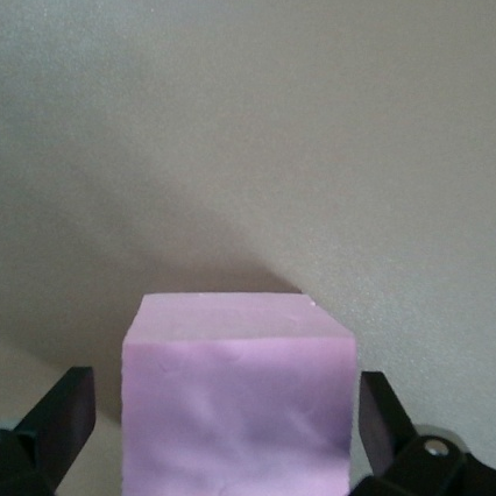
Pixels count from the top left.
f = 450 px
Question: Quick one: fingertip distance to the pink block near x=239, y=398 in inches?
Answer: 2.1 inches

